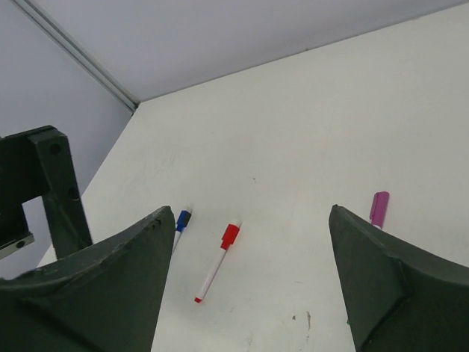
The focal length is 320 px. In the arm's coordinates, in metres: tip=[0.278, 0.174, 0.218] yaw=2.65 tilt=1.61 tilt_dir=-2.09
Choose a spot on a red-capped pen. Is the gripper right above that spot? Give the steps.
Red-capped pen: at (216, 261)
Going straight down, the gripper lands at: (373, 330)
Error right in the picture ~ -0.173 m
Error up in the picture ~ 0.109 m
Picture right, in the arm's axes = (cos(yaw), sin(yaw)) = (cos(2.65), sin(2.65)) = (-0.882, 0.472)
Picture up, in the arm's axes = (-sin(yaw), cos(yaw)) = (-0.472, -0.882)
Move = error right * picture right + error up * picture up = -0.173 * (-0.882, 0.472) + 0.109 * (-0.472, -0.882) = (0.101, -0.178) m
Goal = tip + move = (0.278, 0.174) + (0.101, -0.178) = (0.379, -0.004) m
Distance to move = sqrt(0.101**2 + (-0.178)**2) = 0.205 m
Lined up (within 0.02 m)? 0.205 >= 0.02, so no
